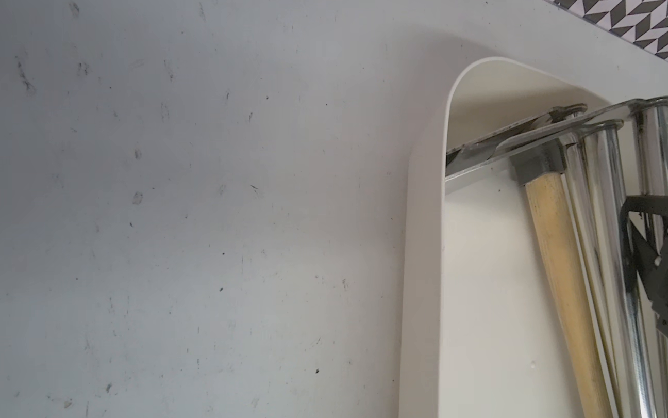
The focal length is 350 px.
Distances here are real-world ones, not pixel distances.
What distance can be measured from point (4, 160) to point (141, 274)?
80mm

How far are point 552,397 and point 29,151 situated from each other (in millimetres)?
386

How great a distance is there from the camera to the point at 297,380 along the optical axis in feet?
0.714

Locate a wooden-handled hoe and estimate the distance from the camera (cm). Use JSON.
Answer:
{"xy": [565, 274], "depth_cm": 24.4}

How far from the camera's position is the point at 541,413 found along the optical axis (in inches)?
9.88

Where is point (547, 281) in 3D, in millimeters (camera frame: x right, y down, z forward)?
(198, 62, 284)

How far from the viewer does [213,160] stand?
0.241 metres

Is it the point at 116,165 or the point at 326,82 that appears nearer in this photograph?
the point at 116,165

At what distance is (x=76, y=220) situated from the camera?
21.5 cm

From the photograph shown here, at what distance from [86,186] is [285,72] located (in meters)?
0.136

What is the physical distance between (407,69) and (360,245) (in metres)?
0.153

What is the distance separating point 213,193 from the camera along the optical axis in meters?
0.235

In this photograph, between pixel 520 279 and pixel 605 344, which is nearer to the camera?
pixel 605 344

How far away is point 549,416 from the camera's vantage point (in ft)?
0.826

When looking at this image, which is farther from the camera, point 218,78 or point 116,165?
point 218,78

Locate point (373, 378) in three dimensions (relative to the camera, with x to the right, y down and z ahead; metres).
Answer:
(0.028, 0.109, 0.228)

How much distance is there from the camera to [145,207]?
0.736ft

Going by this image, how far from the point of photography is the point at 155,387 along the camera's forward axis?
0.202 metres
